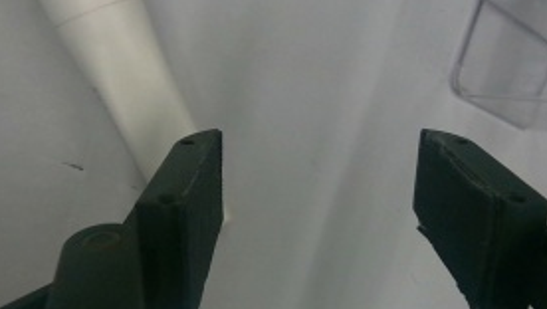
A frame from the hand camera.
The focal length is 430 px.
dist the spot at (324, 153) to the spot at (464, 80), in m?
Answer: 0.075 m.
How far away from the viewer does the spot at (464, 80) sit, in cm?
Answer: 18.6 cm.
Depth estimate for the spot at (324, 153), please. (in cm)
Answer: 16.5 cm.
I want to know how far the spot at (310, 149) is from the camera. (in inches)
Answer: 6.4 in.
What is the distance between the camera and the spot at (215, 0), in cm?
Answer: 14.1 cm.
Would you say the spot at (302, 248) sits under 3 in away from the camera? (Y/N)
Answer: N.
